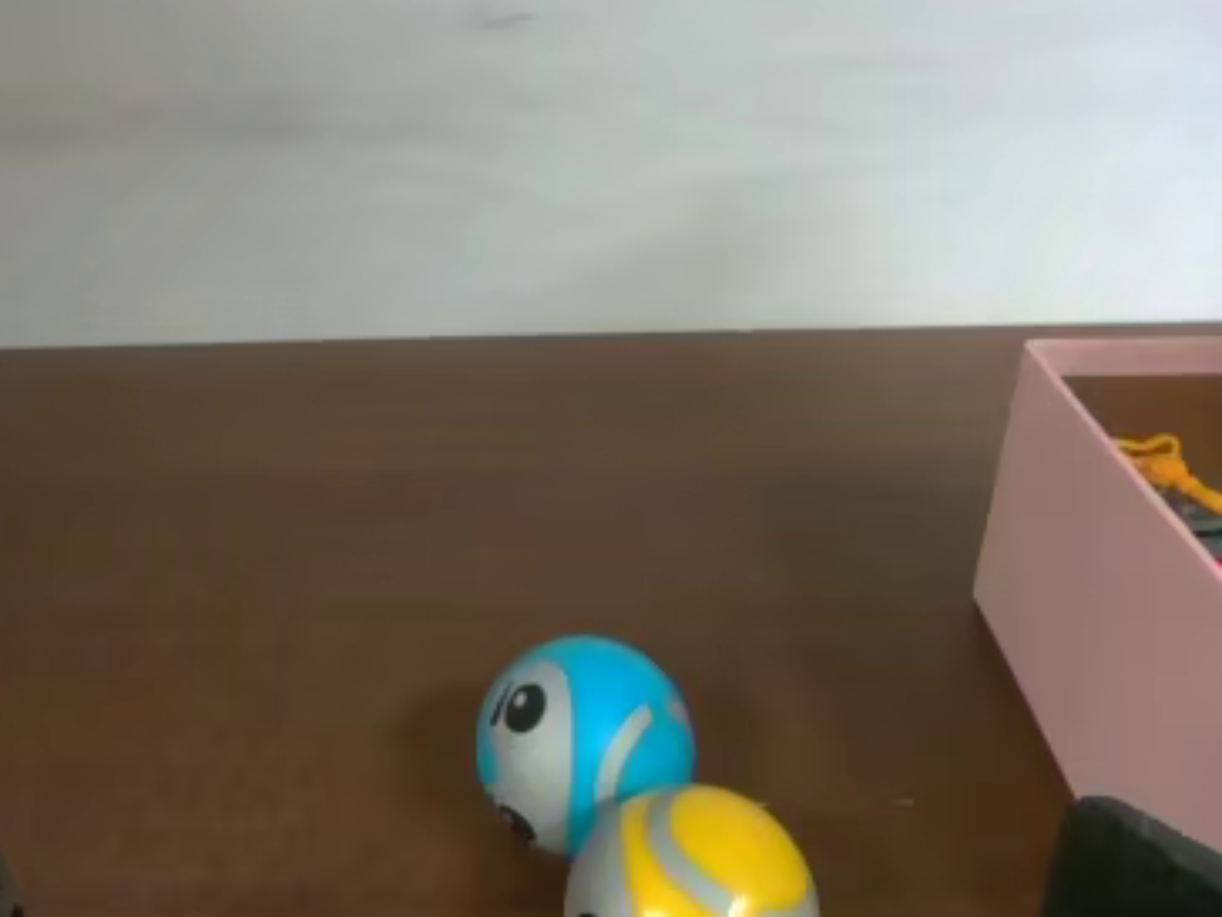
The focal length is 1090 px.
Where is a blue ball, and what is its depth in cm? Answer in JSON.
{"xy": [585, 737], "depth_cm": 27.6}
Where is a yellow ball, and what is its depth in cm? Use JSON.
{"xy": [689, 881], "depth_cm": 23.3}
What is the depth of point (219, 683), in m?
0.375
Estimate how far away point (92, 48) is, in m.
0.557
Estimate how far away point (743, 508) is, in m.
0.461
